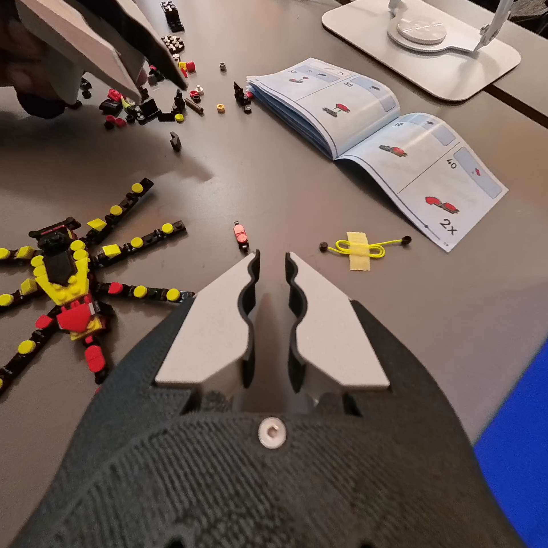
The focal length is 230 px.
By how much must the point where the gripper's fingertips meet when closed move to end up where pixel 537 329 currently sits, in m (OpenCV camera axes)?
(0.189, 0.054, 0.012)

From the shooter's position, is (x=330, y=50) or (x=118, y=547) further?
(x=330, y=50)

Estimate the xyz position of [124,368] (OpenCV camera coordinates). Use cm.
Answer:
(-4.4, 2.7, 6.7)

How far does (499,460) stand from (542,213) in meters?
0.209

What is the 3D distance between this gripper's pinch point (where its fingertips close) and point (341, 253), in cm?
6.2

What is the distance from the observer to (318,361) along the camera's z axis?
69mm

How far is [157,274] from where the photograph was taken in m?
0.171

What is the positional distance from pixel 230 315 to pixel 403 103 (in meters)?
0.312

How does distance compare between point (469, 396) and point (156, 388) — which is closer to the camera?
point (156, 388)

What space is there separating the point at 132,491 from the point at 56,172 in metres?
0.264

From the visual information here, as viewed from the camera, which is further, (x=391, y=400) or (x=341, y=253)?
(x=341, y=253)

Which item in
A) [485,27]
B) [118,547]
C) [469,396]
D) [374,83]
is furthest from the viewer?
[485,27]

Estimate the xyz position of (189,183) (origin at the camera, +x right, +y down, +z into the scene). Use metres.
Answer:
(-0.075, -0.081, 0.204)

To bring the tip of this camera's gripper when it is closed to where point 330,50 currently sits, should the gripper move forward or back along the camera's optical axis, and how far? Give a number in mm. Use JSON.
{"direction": "forward", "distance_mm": 138}

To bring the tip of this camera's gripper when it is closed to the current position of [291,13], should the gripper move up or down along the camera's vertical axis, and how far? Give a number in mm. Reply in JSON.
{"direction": "up", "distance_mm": 349}

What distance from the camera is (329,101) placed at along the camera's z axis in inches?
8.81

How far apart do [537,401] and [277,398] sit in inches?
5.98

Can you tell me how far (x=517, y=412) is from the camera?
0.136 m

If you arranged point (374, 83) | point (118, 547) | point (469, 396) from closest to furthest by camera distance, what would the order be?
point (118, 547)
point (469, 396)
point (374, 83)

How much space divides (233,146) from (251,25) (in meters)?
0.223

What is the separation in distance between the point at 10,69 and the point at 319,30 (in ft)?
1.110

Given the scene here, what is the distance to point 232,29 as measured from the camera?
11.83 inches

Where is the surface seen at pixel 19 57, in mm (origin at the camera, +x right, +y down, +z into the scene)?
(-191, -162, 172)

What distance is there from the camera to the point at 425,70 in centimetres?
27.4

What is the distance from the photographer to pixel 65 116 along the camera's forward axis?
228mm

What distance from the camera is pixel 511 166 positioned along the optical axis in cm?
22.6

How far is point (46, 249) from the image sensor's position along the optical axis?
5.95 inches
